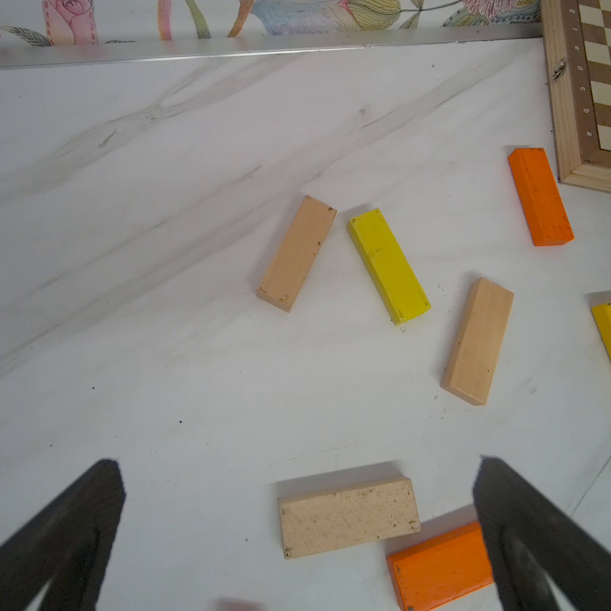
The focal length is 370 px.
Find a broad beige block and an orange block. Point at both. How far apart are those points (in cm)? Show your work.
Broad beige block: at (362, 513), depth ≈ 23.6 cm
Orange block: at (531, 171), depth ≈ 33.8 cm
Offset across the image ≈ 28.6 cm
Depth offset = 33.8 - 23.6 = 10.2 cm
Total distance = sqrt(offset across the image^2 + depth offset^2) = sqrt(28.6^2 + 10.2^2) = 30.4 cm
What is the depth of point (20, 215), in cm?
29.4
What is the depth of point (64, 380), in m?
0.258
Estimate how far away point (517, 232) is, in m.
0.333
